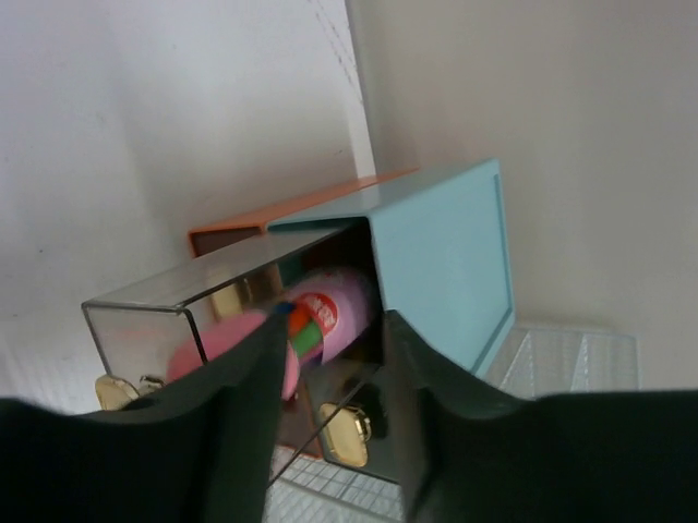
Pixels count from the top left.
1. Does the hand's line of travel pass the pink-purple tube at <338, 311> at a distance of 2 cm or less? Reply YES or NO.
NO
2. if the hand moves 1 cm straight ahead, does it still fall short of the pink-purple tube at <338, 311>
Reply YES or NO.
YES
